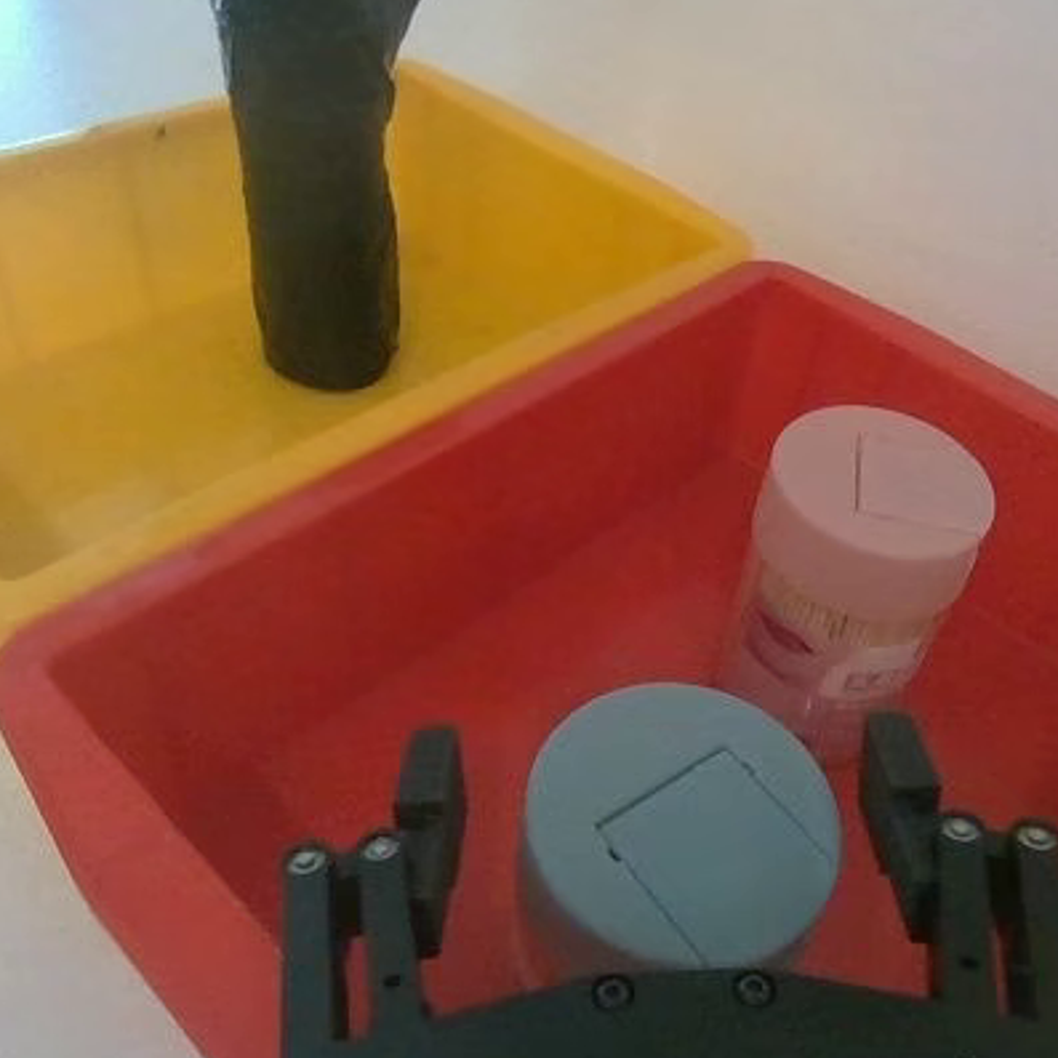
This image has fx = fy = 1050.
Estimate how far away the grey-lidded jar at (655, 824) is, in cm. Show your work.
Physical size ≈ 4.9 cm
Opposite edges: (523, 824), (840, 824)
Size in the image = 840 - 523 = 317 px
Depth = focal length · physical size / size in the image = 1050 · 4.9 / 317 = 16.2 cm
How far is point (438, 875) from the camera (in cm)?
14.7
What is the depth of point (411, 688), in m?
0.268
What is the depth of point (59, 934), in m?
0.218
